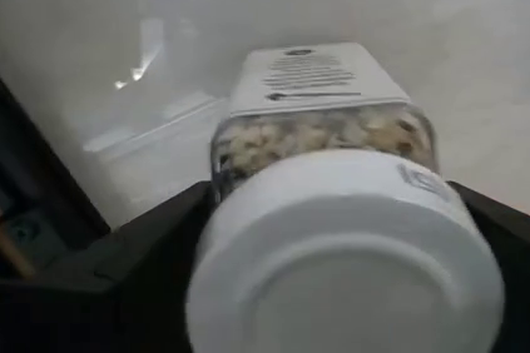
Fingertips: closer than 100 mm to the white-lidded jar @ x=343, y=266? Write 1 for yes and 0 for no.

1

